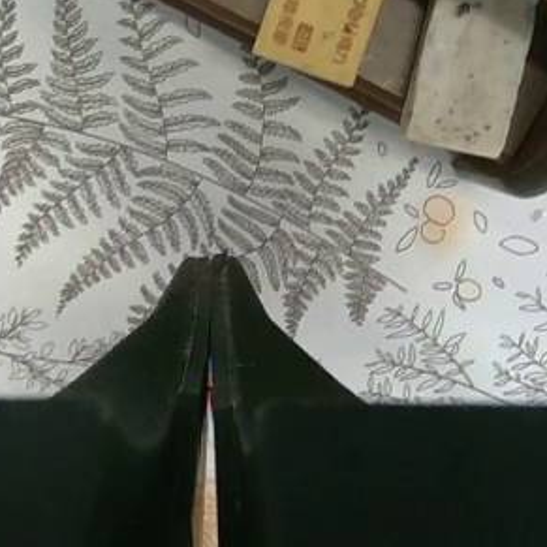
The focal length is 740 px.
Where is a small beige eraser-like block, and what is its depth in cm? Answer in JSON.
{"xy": [470, 66], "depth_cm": 14.8}
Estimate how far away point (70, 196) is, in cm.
21.1
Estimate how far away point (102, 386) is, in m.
0.082
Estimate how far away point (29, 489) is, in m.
0.031
